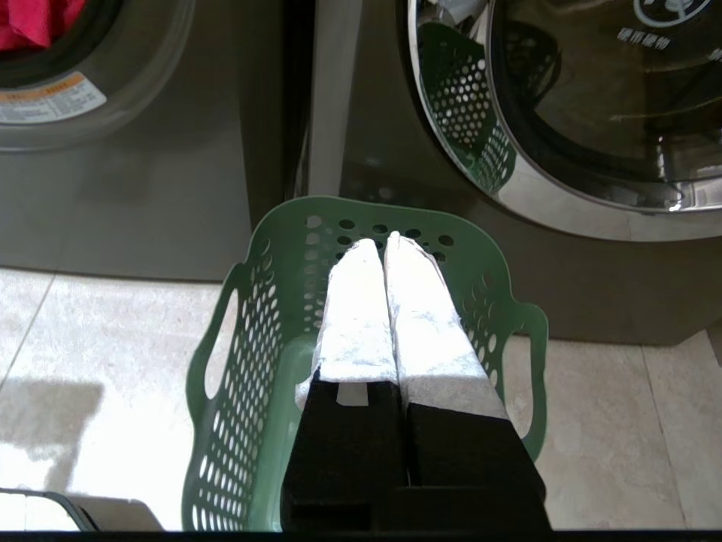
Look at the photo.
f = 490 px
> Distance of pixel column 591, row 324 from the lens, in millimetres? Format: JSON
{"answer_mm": 786}
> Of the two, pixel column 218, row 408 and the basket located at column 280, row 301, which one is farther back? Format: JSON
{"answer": "basket located at column 280, row 301"}
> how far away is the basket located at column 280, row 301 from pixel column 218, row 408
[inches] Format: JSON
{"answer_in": 8.7}
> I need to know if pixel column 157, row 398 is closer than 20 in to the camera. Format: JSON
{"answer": false}
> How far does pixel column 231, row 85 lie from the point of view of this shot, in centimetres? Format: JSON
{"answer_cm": 48.5}
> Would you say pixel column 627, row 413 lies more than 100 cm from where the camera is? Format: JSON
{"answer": false}
